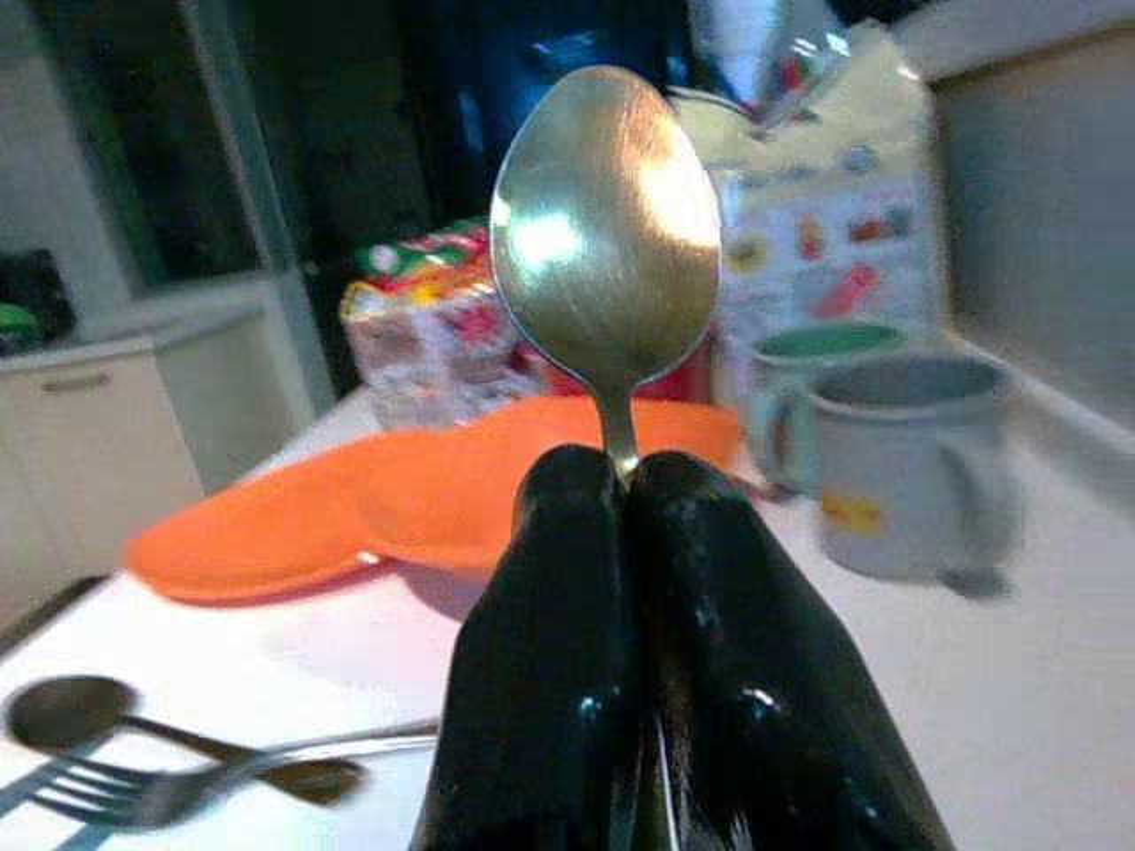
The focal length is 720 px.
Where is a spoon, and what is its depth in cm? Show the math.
Location: (603, 231)
Opposite edges: (523, 122), (692, 348)
Size in pixels = sqrt((692 - 523)^2 + (348 - 122)^2) = 282 px
Physical size: about 5.1 cm
Depth = focal length * physical size / size in pixels = 720 * 5.1 / 282 = 13.0 cm
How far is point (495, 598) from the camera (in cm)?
6.8
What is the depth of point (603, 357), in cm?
12.1
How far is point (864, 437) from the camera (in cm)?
30.4
